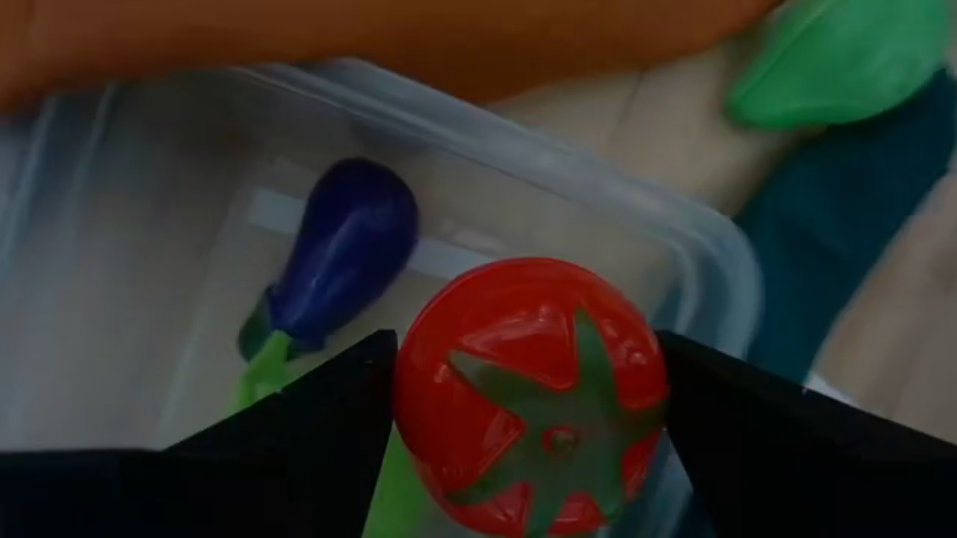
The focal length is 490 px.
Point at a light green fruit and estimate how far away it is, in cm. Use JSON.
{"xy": [853, 54], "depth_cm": 15.6}
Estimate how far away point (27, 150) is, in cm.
8.9
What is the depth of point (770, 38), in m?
0.173
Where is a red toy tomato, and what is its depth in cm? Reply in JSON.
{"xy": [533, 386], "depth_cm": 8.1}
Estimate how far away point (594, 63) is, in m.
0.146
